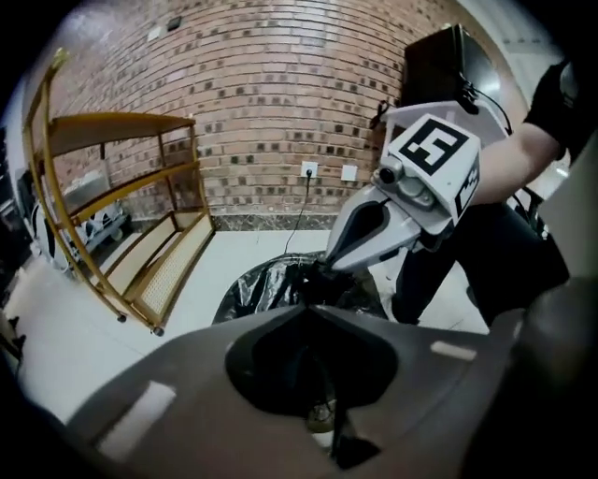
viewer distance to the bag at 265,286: 25.2 centimetres
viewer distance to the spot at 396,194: 13.0 centimetres
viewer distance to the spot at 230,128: 58.1 centimetres
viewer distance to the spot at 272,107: 55.0 centimetres
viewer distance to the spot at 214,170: 69.0 centimetres
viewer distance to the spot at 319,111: 58.4 centimetres
